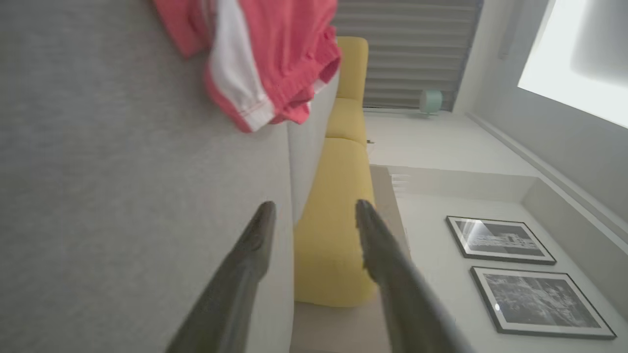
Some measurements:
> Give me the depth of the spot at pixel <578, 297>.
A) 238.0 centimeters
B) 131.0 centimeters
B) 131.0 centimeters
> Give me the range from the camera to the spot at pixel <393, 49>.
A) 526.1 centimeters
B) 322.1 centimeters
B) 322.1 centimeters
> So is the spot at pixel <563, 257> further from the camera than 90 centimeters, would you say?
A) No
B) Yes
B) Yes
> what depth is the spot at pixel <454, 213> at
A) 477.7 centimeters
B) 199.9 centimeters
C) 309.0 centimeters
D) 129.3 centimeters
B) 199.9 centimeters
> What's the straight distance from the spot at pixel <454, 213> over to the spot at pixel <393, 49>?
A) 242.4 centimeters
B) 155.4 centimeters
A) 242.4 centimeters
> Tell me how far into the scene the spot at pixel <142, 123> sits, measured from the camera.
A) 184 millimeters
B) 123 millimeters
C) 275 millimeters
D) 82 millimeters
B) 123 millimeters
